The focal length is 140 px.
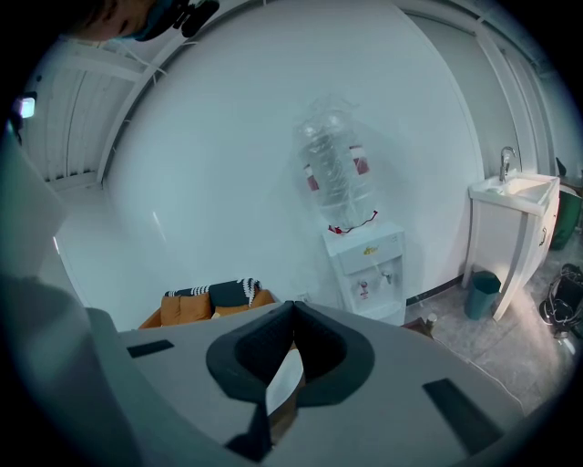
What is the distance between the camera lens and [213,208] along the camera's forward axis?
849mm

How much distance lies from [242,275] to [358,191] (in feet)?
3.129

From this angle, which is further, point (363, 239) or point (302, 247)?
point (302, 247)

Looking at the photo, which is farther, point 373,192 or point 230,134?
point 230,134

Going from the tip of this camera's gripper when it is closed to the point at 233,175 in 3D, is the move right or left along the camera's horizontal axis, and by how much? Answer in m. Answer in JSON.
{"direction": "left", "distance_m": 0.355}

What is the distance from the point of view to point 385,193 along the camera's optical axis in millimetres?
635

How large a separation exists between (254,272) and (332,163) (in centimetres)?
85.3

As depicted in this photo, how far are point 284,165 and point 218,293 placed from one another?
1.108 meters

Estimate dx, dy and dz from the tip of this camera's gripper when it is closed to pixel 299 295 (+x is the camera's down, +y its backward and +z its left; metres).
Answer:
(0.403, -0.865, -0.048)

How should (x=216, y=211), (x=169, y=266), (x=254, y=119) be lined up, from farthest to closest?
1. (x=169, y=266)
2. (x=216, y=211)
3. (x=254, y=119)

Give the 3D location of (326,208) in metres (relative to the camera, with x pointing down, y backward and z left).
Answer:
(-0.102, -0.519, -0.128)

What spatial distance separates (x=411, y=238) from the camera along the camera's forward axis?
68.0cm

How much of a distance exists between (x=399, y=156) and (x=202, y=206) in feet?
4.114

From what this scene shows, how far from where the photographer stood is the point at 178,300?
1.142 m

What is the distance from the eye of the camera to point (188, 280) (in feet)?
3.815

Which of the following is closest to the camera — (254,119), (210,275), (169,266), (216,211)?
(254,119)

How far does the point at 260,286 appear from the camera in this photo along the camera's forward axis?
3.288ft

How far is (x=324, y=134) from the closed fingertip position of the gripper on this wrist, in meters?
0.497

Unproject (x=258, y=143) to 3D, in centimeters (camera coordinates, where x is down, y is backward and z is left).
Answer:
(-50.5, -66.7, 19.6)

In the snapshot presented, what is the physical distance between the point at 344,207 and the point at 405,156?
1.713ft

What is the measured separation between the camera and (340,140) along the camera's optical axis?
1.279 feet

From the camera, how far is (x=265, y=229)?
2.731ft

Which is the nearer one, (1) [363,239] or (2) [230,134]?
(1) [363,239]

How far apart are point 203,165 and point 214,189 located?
0.185m

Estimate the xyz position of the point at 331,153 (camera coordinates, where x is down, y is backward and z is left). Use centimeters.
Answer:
(-27.0, -40.9, -12.4)

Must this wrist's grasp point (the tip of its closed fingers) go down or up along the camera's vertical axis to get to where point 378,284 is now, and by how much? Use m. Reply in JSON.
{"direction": "down", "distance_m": 0.165}

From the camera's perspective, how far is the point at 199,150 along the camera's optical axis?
0.727m
